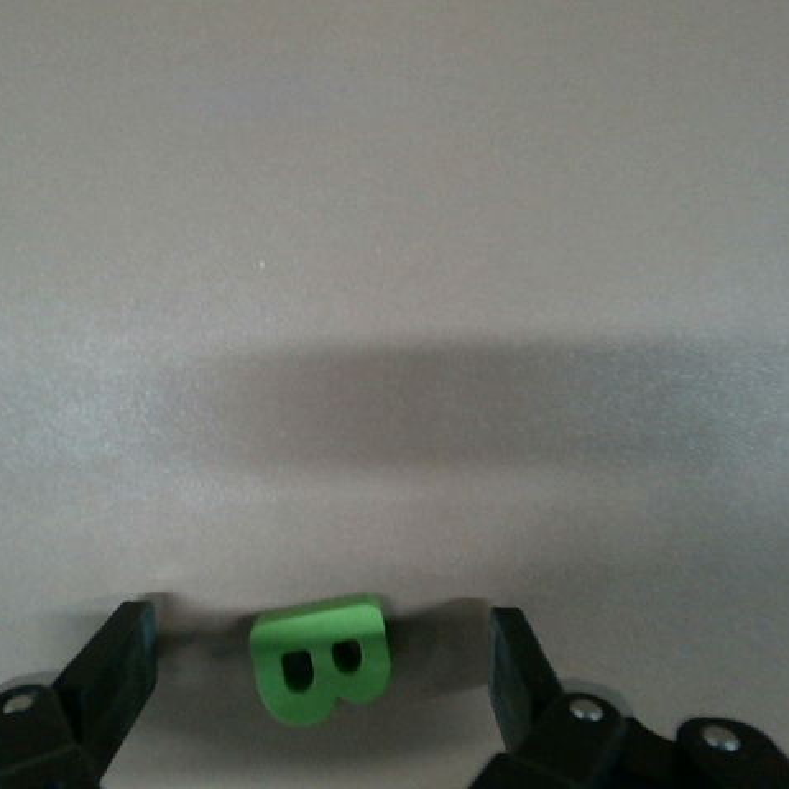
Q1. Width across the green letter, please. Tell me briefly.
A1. About 3.1 centimeters across.

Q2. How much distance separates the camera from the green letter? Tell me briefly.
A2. Roughly 14.5 centimeters.

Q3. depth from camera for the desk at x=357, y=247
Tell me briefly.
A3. Looks like 15.5 centimeters.

